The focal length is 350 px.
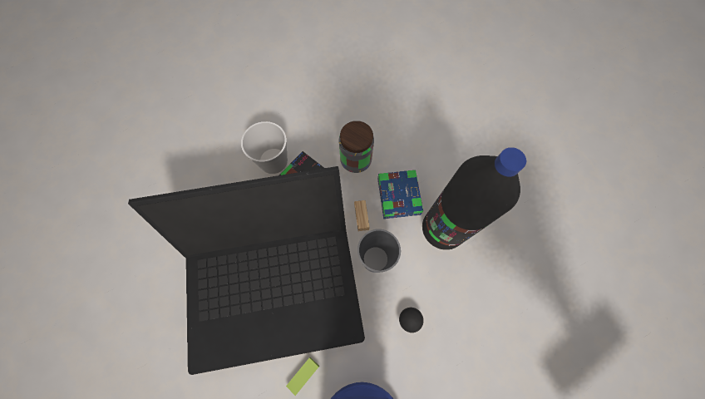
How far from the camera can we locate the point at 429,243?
67.7 cm

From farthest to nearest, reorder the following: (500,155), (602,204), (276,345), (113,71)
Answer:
1. (113,71)
2. (602,204)
3. (276,345)
4. (500,155)

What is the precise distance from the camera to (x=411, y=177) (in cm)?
69.3

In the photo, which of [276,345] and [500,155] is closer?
[500,155]

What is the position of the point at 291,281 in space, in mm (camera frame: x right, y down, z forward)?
(-113, 152, 641)

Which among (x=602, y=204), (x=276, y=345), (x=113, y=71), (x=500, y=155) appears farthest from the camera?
(x=113, y=71)

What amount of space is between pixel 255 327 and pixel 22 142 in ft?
2.166

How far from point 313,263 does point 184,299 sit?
0.814 ft

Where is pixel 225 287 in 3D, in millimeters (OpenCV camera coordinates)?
(-233, 161, 636)

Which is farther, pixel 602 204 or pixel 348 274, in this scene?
pixel 602 204

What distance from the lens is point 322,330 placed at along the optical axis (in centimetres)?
61.3

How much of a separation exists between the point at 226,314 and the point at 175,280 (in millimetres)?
126

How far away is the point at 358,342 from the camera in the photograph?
60.8 cm

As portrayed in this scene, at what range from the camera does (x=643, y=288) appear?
650mm

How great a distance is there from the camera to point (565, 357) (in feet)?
2.003

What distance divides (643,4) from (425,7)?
1.827ft

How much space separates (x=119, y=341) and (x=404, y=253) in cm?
54.1

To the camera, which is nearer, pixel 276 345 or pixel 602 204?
pixel 276 345

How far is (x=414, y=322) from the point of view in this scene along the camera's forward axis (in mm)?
589

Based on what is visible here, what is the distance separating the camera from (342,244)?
66.4 centimetres

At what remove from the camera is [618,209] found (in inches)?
27.61

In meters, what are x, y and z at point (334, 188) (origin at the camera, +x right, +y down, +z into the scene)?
(-0.029, -0.018, 0.553)

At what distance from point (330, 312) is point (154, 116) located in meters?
0.577
